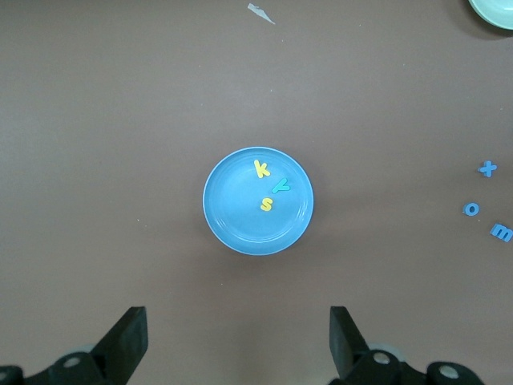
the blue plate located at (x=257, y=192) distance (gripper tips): 41.1 centimetres
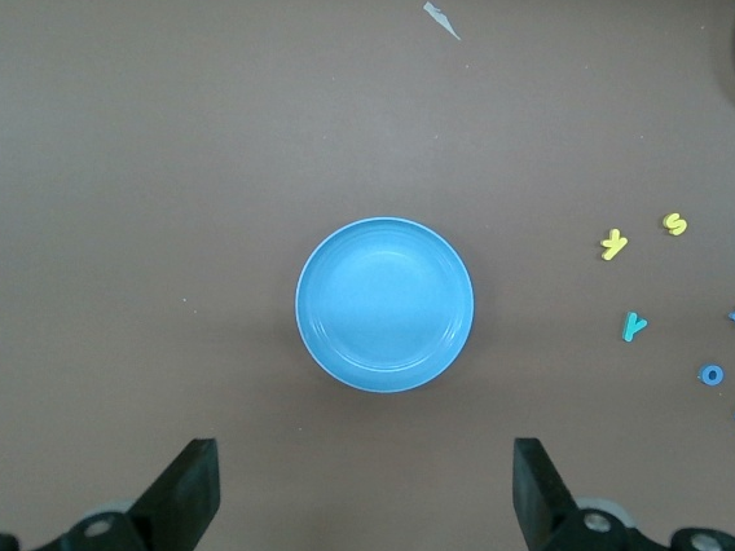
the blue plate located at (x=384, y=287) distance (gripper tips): 40.9 centimetres
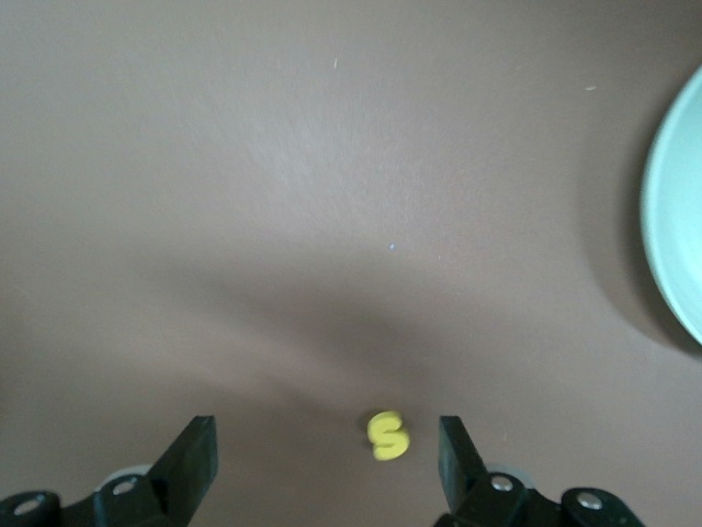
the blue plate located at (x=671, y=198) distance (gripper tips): 21.4 centimetres
